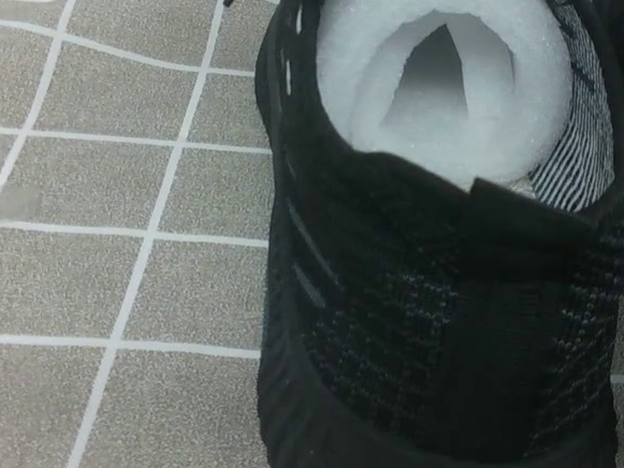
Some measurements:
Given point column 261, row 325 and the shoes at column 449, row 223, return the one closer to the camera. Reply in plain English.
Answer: The nearer one is the shoes at column 449, row 223.
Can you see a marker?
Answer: No.
